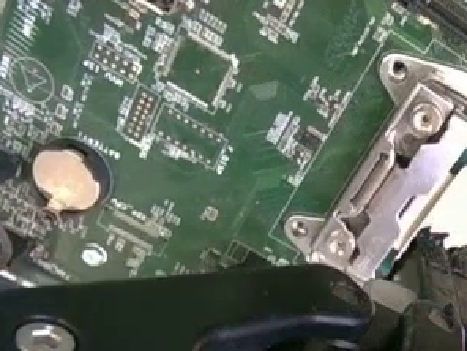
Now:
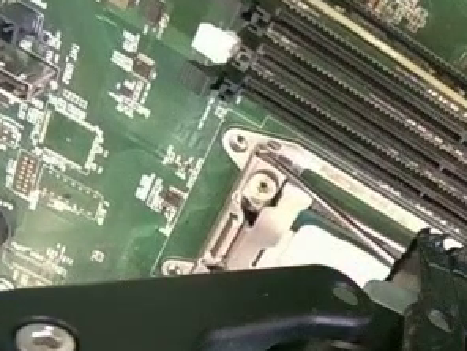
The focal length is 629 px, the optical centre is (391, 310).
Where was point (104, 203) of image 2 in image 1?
[228, 148]
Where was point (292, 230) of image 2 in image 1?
[451, 172]
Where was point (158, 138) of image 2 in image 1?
[303, 68]
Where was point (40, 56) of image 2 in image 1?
out of view
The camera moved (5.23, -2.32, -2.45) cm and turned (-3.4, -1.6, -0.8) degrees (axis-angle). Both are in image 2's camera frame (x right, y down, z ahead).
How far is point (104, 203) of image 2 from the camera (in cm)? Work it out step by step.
In image 1: (228, 148)
Lens distortion: small
Without the rotation = (228, 148) rotated by (3.4, 1.6, 0.8) degrees = (247, 107)
Parallax in x = 247 − 104 = 143 px
Pixels from centre = 247 − 391 = -144 px
Depth = (focal length × move right − pixels from centre × move ahead) / parallax = (629 × 5.23 − (-144) × (-2.45)) / 143 = (3289.67 − 352.8) / 143 = 2936.87 / 143 = 20.5 cm
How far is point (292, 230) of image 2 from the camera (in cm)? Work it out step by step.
In image 1: (451, 172)
Lens distortion: small
Without the rotation = (451, 172) rotated by (3.4, 1.6, 0.8) degrees = (472, 133)
Parallax in x = 472 − 292 = 180 px
Pixels from centre = 472 − 391 = 81 px
Depth = (focal length × move right − pixels from centre × move ahead) / parallax = (629 × 5.23 − 81 × (-2.45)) / 180 = (3289.67 − (-198.45)) / 180 = 3488.12 / 180 = 19.4 cm
